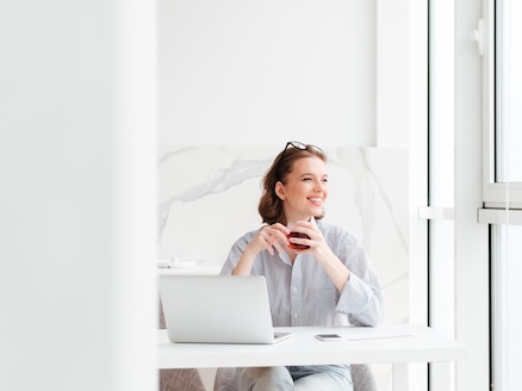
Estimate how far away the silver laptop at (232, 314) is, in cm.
227.7
